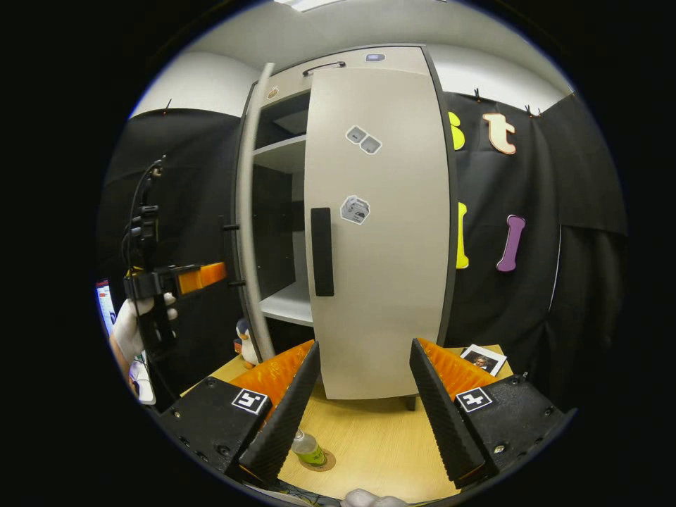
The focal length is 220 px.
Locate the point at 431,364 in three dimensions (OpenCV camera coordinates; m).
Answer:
(0.052, 0.072, 0.098)

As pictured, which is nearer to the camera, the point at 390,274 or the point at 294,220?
the point at 390,274

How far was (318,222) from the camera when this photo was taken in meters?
0.285

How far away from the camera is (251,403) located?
0.058 m

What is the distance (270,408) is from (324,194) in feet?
0.927

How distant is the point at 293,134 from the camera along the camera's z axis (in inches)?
23.52

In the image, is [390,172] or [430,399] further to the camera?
[390,172]

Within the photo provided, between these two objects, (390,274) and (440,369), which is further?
(390,274)

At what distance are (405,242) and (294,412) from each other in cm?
27.3

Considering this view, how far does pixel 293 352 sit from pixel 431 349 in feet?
0.303

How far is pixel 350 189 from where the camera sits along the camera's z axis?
11.27 inches

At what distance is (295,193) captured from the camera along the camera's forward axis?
672 millimetres

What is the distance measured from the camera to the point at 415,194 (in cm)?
27.9

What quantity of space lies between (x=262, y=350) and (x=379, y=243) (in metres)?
0.432

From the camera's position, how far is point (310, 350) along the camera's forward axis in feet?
0.437

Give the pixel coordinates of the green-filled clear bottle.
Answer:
(308, 448)

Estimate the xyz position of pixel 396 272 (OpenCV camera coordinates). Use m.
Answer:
(0.085, 0.032, 0.304)

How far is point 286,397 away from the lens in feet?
0.246
